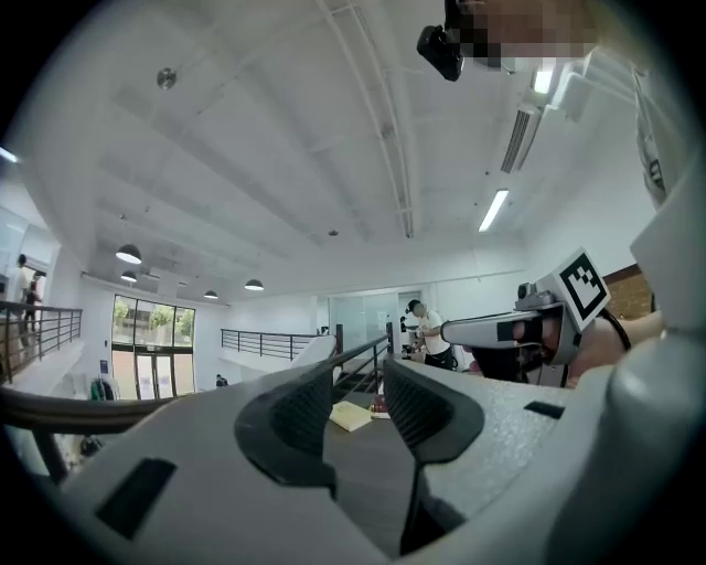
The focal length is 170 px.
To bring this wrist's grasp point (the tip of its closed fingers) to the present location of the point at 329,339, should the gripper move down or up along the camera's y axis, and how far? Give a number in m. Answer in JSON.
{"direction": "down", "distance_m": 1.338}

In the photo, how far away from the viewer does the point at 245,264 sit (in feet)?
17.959

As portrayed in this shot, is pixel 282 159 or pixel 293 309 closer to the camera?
pixel 282 159

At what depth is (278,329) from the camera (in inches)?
215.97

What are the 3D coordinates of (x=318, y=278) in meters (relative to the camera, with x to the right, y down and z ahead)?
(-1.137, -0.098, 5.179)

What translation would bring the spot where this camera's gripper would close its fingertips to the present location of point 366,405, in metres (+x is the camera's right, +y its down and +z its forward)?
(0.071, 0.733, 0.802)

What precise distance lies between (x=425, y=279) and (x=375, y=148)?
3.098m

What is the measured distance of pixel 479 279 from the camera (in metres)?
3.497

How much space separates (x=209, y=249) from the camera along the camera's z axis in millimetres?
4214

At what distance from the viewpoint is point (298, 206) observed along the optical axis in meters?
3.393

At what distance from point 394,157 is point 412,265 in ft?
8.791

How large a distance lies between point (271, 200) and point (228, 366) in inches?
320.93

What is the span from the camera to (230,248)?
4.534 metres

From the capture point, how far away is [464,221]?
354.9 cm

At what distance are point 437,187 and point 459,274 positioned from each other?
2.142 meters

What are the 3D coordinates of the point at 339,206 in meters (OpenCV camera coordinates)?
(-0.311, -1.551, 3.260)

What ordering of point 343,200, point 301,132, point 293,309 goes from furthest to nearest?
1. point 293,309
2. point 343,200
3. point 301,132

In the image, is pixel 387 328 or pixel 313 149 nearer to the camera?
pixel 313 149

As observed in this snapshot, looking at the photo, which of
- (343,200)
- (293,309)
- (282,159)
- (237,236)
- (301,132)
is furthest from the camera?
(293,309)

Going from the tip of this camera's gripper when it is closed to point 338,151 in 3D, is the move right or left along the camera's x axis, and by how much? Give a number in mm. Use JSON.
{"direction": "left", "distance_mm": 254}

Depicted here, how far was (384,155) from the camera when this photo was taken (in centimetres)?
197.1

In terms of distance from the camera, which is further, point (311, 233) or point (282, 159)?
point (311, 233)

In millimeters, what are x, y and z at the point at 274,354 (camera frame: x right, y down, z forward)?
(-2785, 2546, 5195)

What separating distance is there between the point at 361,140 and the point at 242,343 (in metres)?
7.705

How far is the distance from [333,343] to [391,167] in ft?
12.736

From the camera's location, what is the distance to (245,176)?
2405 mm

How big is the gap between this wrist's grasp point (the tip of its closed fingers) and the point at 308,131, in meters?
2.781
